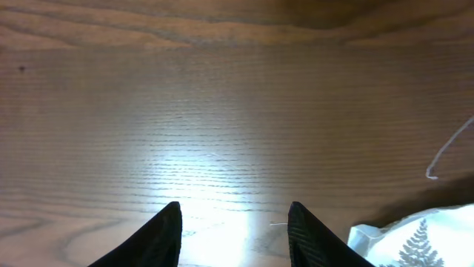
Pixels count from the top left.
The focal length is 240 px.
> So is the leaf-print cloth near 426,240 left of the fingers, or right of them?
right
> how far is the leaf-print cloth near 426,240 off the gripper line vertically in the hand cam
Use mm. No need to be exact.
127 down
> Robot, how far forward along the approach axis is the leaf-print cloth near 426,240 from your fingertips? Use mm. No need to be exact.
102
